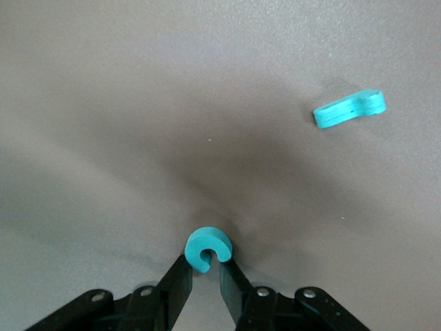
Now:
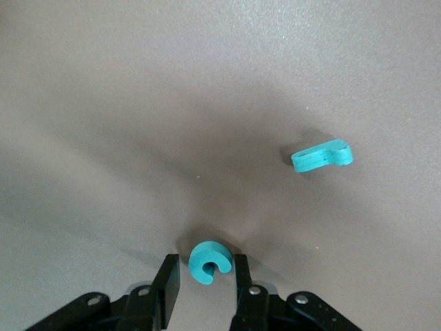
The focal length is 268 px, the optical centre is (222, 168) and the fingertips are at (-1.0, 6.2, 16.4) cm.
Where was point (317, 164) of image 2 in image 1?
[343, 117]
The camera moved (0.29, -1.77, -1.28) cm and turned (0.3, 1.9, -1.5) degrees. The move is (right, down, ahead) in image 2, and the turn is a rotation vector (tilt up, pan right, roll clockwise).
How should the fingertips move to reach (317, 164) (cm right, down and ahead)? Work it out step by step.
In image 1: (343, 117)
Lens distortion: small
Corrected for the turn = (343, 117) rotated by (-0.3, -1.9, 1.5) degrees = (334, 122)
Parallax in y = 122 - 164 = -42 px
Pixels from centre = 122 - 168 = -46 px
Depth = (focal length * move down - pixels from centre * move ahead) / parallax = (268 * (-1.77) - (-46) * (-1.28)) / (-42) = (-474.36 - 58.88) / (-42) = -533.24 / (-42) = 12.7 cm
Right of the camera = (x - centre x) * depth / focal length = (317 - 222) * 12.7 / 268 = 4.5 cm
Down from the camera = (y - centre y) * depth / focal length = (164 - 168) * 12.7 / 268 = -0.2 cm
From the fingertips = (right, down, depth) - fingertips = (4.5, -0.2, 12.7) - (-1.0, 6.2, 16.4) = (5.5, -6.4, -3.7) cm
Between the fingers? no
